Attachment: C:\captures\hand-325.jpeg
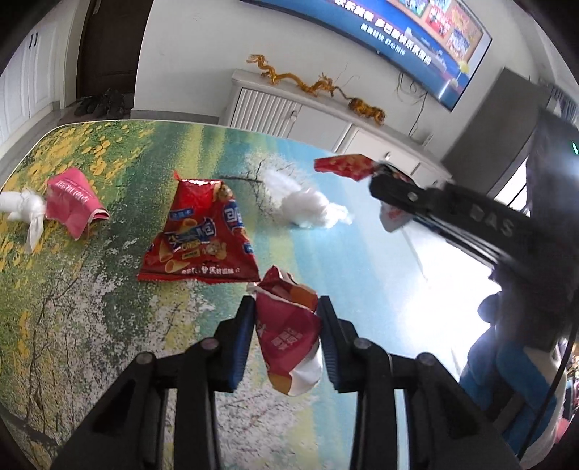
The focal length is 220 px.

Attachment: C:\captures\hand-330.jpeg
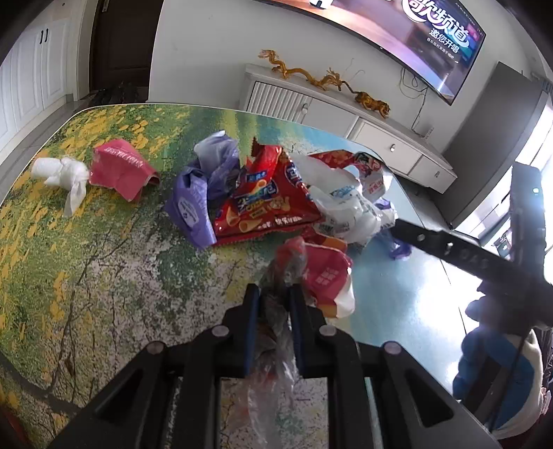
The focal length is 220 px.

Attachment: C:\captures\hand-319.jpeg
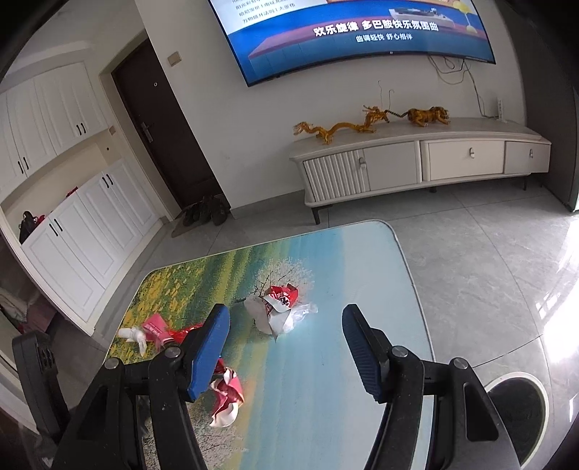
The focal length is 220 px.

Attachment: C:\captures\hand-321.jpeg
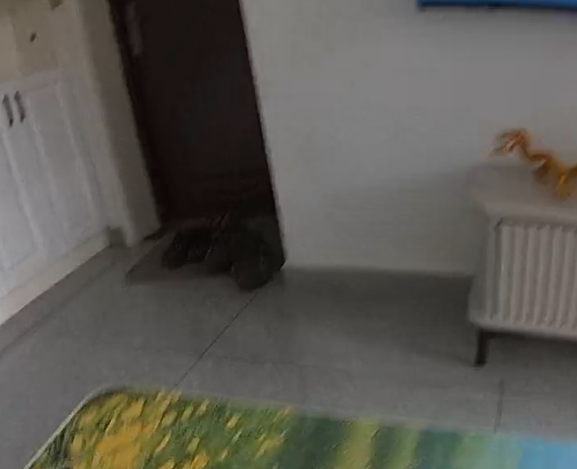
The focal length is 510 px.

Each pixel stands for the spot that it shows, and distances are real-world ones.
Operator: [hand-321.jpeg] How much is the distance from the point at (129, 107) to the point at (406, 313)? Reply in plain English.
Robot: The point at (129, 107) and the point at (406, 313) sit about 164.5 centimeters from each other.
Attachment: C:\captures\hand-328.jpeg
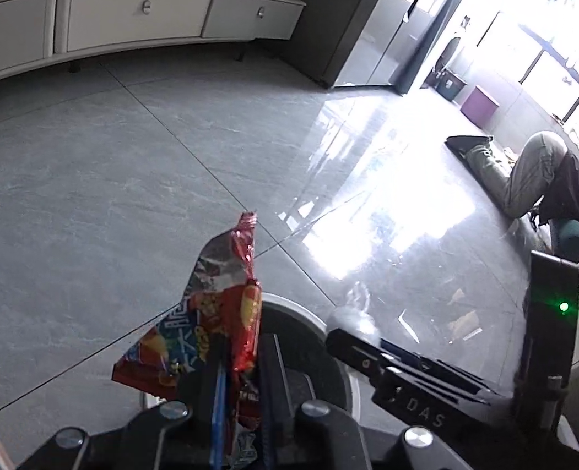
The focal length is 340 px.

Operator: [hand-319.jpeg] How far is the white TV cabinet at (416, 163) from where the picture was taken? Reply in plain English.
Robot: The white TV cabinet at (416, 163) sits 88.3 centimeters from the camera.
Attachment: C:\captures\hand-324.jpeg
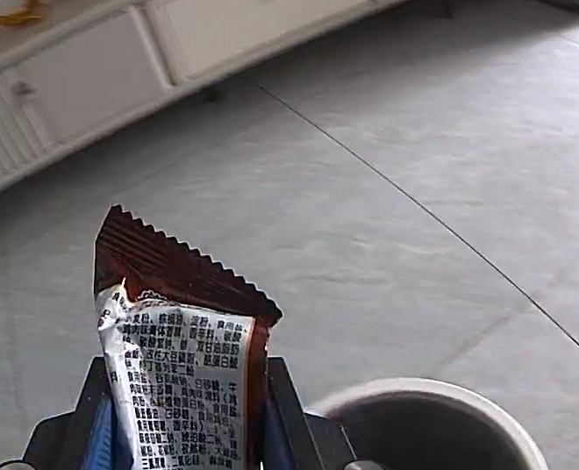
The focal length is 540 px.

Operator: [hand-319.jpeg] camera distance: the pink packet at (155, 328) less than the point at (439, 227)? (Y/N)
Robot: Y
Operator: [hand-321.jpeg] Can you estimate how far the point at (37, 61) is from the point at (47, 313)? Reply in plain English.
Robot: The segment joining the point at (47, 313) and the point at (37, 61) has a length of 121.6 centimeters.
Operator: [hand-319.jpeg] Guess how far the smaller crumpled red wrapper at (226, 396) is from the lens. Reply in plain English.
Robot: The estimated depth of the smaller crumpled red wrapper at (226, 396) from the camera is 18.8 centimeters.
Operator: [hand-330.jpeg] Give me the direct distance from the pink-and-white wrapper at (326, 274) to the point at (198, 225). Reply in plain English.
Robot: The direct distance between the pink-and-white wrapper at (326, 274) and the point at (198, 225) works out to 8.6 centimeters.
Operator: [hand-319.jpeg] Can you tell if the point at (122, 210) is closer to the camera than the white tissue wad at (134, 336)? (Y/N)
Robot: N
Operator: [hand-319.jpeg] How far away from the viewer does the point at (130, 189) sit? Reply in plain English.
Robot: The z-distance from the camera to the point at (130, 189) is 179.0 centimeters.
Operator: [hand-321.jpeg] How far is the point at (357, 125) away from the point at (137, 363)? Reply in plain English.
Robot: The point at (137, 363) lies at a distance from the point at (357, 125) of about 90.3 centimeters.
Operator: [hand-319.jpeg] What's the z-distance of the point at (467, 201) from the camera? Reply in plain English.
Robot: Looking through the camera, the point at (467, 201) is about 91.4 centimeters away.
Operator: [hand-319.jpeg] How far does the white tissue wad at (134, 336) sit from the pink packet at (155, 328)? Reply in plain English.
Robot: A string stretched from the pink packet at (155, 328) to the white tissue wad at (134, 336) would measure 6.7 centimeters.
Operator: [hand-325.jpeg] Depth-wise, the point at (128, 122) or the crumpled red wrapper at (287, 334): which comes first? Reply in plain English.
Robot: Checking the point at (128, 122) against the crumpled red wrapper at (287, 334), the one with less depth is the crumpled red wrapper at (287, 334).
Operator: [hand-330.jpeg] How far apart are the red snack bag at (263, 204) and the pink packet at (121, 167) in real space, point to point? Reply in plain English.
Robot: As the crow flies, the red snack bag at (263, 204) to the pink packet at (121, 167) is 12.0 centimeters.
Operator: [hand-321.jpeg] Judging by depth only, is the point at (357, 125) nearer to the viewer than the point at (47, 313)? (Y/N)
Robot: Y
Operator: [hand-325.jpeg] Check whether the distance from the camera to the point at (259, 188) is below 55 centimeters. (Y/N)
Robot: Y
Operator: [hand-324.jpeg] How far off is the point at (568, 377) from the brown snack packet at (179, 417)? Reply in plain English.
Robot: As the crow flies, the brown snack packet at (179, 417) to the point at (568, 377) is 72.0 centimeters.
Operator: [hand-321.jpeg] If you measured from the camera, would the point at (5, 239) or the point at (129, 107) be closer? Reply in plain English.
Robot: Between the point at (129, 107) and the point at (5, 239), the nearer to the camera turns out to be the point at (5, 239).
